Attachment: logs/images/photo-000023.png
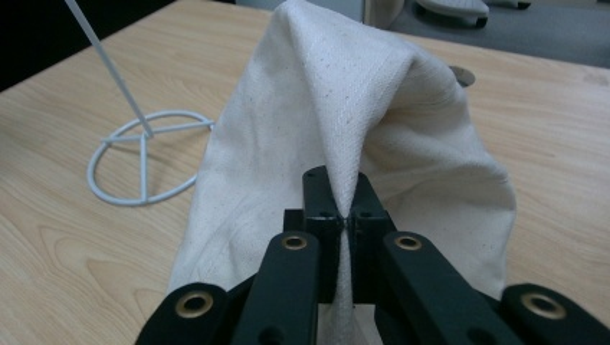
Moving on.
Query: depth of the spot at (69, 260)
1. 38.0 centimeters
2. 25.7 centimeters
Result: 2.
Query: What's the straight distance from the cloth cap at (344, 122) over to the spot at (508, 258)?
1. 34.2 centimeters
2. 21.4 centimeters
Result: 2.
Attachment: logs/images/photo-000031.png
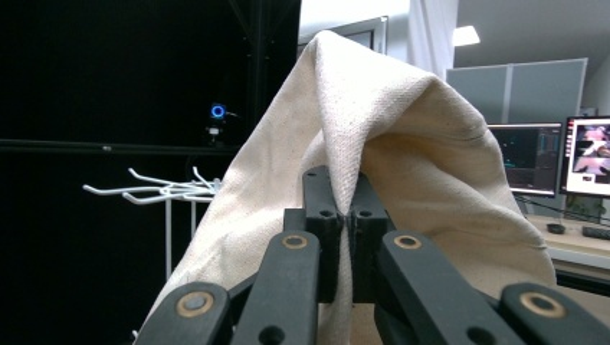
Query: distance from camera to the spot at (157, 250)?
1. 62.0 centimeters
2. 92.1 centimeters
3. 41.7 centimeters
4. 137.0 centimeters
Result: 4.
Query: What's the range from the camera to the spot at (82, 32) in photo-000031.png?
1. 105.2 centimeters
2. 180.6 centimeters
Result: 1.
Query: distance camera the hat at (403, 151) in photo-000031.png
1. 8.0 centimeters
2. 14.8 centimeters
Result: 2.
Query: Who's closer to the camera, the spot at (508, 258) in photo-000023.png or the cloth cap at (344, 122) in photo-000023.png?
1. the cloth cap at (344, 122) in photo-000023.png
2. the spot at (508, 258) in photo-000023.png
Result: 1.
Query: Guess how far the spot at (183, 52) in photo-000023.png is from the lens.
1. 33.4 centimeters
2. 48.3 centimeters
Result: 2.
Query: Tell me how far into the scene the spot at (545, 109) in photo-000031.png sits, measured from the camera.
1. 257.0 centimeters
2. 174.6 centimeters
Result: 2.
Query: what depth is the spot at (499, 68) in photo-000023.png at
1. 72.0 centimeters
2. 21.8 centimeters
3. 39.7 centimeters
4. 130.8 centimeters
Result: 3.
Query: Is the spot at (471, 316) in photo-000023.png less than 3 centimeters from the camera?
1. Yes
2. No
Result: 2.
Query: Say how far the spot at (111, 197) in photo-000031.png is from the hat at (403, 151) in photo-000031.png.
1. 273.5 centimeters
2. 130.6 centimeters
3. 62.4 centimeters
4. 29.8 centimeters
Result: 2.
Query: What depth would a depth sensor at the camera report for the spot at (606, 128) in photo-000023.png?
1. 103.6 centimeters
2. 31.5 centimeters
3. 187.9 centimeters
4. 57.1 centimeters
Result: 2.
